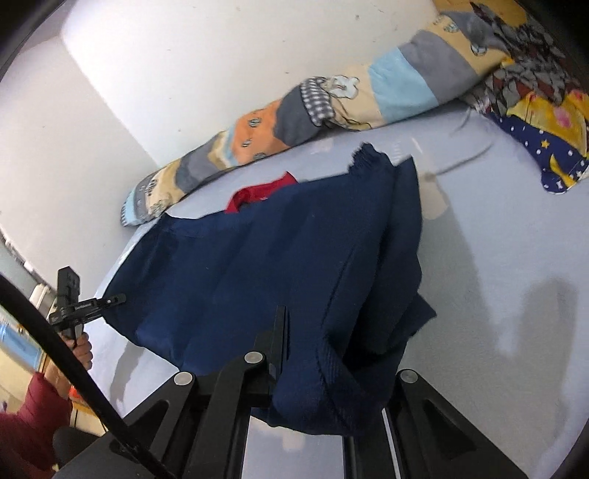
Quick sanity check: pixel (193,96) more than 500 millimetres out from the camera? -> yes
Would you say pixel (452,362) lies more than 300 millimetres from where the camera is? -> no
Range to pixel (299,84), in mm? -> 479 millimetres
Give me the depth of pixel (437,357). I need it in mm. -> 135 millimetres
How far back from the lens is pixel (152,129), in mm? -> 1111 millimetres
Pixel (191,118) vs pixel (244,147): is the first one farther from the camera? -> yes
